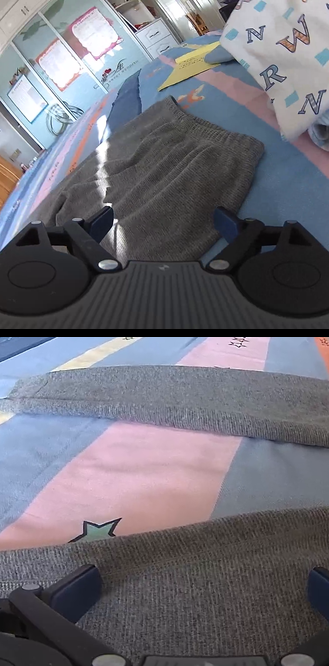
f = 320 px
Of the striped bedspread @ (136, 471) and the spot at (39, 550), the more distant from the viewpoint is the striped bedspread @ (136, 471).
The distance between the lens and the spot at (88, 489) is 22.7cm.
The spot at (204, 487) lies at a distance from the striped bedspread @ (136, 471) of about 5.3cm.
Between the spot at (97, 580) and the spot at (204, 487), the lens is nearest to the spot at (97, 580).
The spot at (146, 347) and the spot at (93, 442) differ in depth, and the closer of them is the spot at (93, 442).
